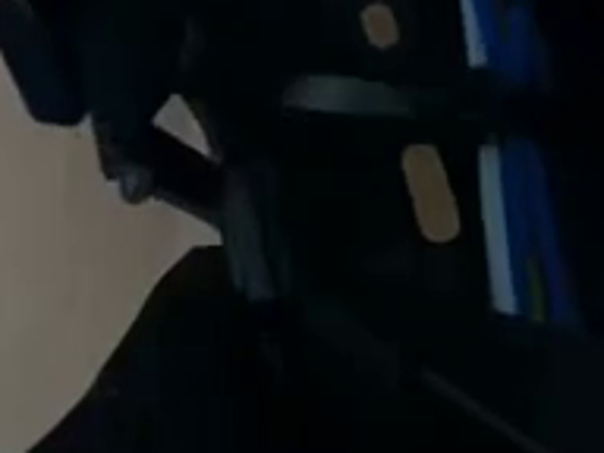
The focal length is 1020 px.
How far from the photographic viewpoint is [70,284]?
0.165 metres

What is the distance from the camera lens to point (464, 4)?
116 mm

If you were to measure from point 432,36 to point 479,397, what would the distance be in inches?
2.60

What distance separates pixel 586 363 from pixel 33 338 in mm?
120

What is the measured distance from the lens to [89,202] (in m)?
0.168

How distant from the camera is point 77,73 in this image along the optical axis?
0.097 m

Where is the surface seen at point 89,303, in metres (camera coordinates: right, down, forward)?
(-0.035, 0.012, 0.165)

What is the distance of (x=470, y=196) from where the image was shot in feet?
0.367

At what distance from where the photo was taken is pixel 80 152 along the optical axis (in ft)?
0.556

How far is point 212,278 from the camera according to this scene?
9.1cm

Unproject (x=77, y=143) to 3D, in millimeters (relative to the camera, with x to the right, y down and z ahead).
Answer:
(-39, -14, 170)

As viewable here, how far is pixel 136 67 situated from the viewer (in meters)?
0.097

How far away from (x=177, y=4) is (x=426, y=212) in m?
0.035

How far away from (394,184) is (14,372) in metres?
0.083
